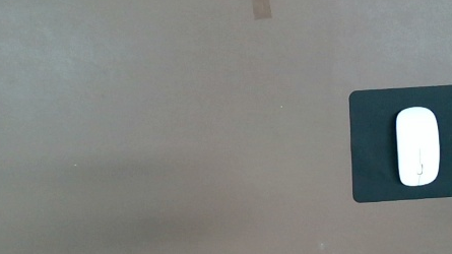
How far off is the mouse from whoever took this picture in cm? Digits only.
54.5
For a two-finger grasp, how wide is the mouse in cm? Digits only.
5.9
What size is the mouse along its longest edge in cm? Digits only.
11.1
